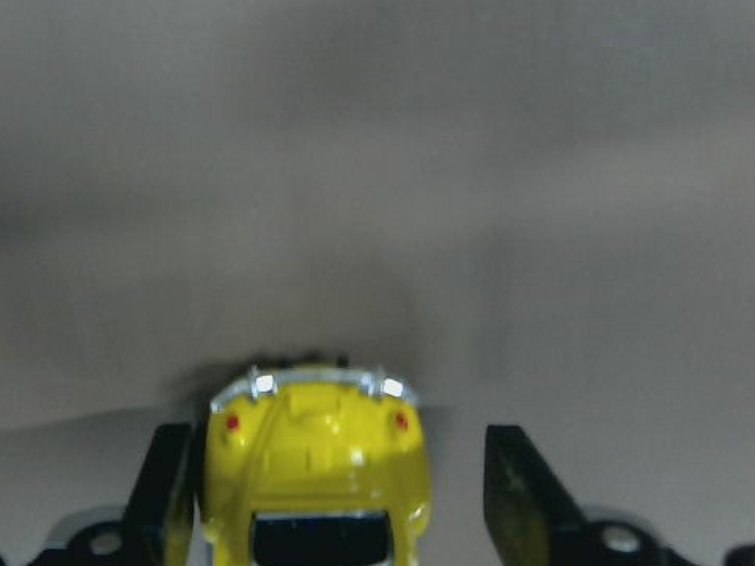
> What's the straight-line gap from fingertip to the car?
1.7 centimetres
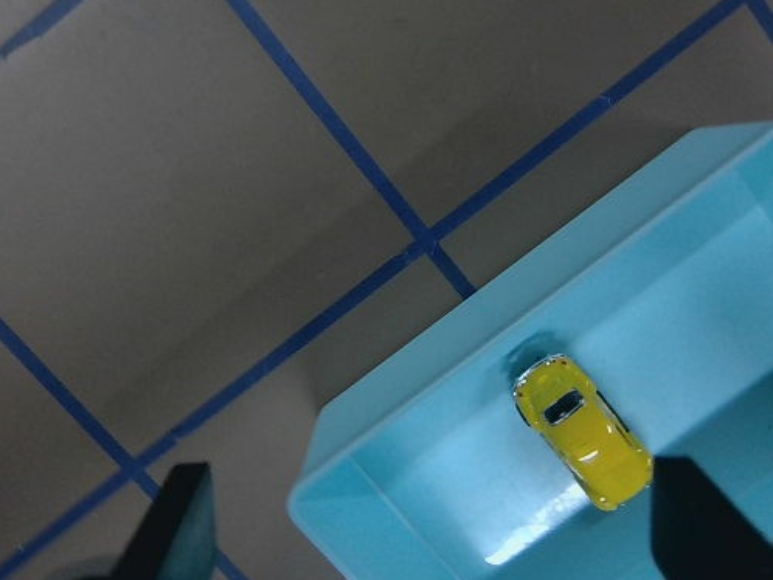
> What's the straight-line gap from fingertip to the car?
28.8 centimetres
